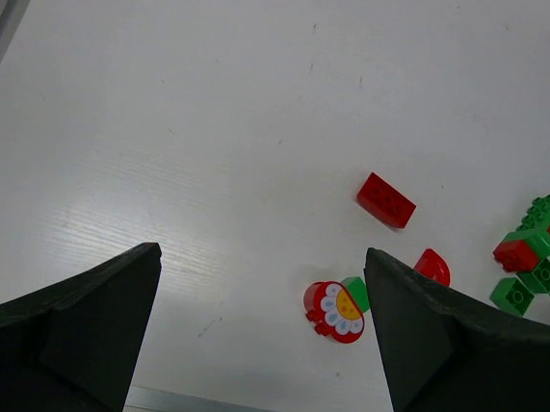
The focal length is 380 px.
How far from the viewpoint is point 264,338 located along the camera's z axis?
37.1 cm

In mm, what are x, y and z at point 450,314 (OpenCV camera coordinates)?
(37, 23, 80)

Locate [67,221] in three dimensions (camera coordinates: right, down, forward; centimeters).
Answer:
(-19.4, 1.5, 35.2)

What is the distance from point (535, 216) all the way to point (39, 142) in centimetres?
56.1

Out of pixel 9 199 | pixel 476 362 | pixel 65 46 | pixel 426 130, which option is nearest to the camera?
pixel 476 362

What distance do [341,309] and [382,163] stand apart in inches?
7.12

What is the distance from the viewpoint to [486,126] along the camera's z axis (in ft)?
1.61

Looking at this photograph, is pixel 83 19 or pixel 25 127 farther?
pixel 83 19

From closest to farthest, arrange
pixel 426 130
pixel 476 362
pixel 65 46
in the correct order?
1. pixel 476 362
2. pixel 65 46
3. pixel 426 130

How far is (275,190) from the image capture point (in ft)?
1.33

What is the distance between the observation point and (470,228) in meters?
0.45

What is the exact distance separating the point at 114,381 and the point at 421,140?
1.441 feet

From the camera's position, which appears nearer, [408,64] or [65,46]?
[65,46]

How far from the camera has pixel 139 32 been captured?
407 mm

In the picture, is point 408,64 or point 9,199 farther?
point 408,64

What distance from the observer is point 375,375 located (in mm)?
389

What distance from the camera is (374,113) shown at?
0.45m

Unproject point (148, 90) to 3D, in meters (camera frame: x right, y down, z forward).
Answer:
(-0.132, -0.120, 0.396)

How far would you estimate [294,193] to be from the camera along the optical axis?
40.9 cm

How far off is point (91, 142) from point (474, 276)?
44.4cm

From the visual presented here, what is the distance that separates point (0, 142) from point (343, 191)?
344 millimetres

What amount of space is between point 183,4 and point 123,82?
11.8 centimetres

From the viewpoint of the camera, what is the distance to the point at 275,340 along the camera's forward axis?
373 mm
